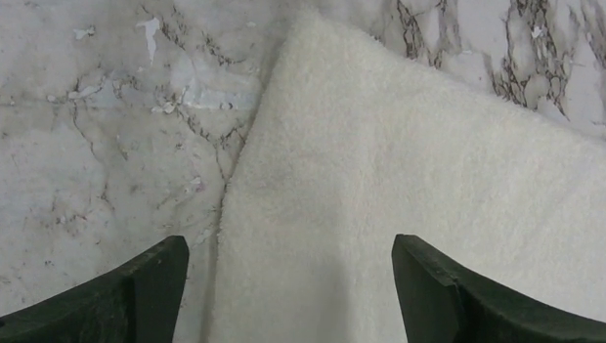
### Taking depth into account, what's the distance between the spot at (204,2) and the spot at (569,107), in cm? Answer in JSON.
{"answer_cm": 22.7}

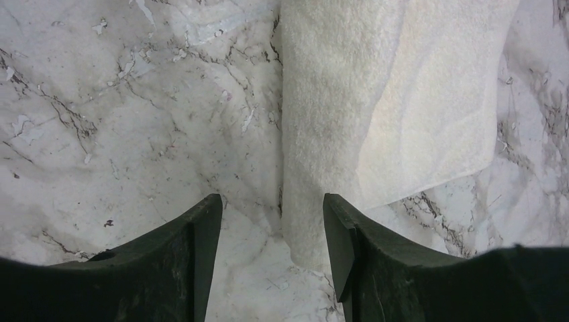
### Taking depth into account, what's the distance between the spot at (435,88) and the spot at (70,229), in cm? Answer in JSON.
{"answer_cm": 25.8}

